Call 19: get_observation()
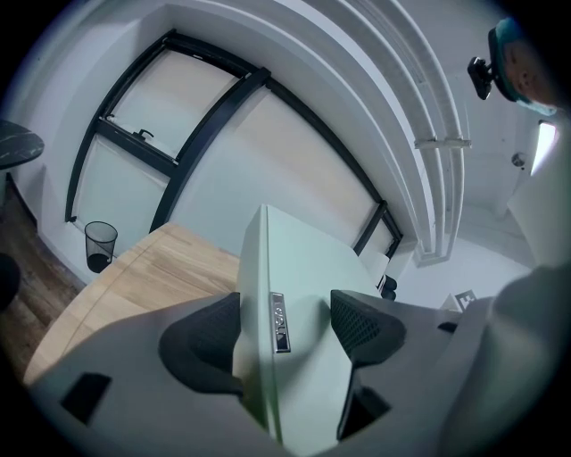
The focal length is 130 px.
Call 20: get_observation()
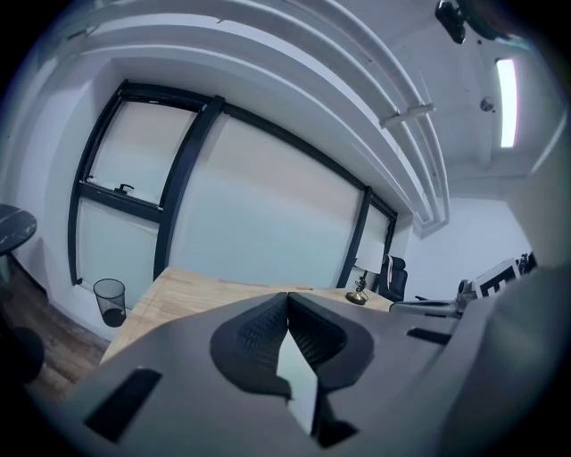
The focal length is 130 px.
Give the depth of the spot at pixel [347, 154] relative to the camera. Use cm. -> Roughly 94.8 cm.
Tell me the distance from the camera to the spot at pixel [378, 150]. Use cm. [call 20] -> Roughly 93.9 cm.
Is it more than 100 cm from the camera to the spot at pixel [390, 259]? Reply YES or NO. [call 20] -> YES.
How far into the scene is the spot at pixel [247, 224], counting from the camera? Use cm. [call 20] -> Roughly 90.9 cm.
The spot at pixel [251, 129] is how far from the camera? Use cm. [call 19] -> Roughly 72.9 cm.
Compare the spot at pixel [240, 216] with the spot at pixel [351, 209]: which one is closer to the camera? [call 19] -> The spot at pixel [240, 216].
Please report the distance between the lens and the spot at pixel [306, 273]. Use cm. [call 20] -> Roughly 115.9 cm.
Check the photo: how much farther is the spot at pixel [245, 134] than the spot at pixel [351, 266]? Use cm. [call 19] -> Roughly 57.2 cm.
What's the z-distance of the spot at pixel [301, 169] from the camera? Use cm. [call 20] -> Roughly 102.2 cm.
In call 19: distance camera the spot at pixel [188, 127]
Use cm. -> Roughly 57.9 cm.
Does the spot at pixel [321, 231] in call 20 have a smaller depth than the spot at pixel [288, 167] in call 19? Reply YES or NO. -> NO.
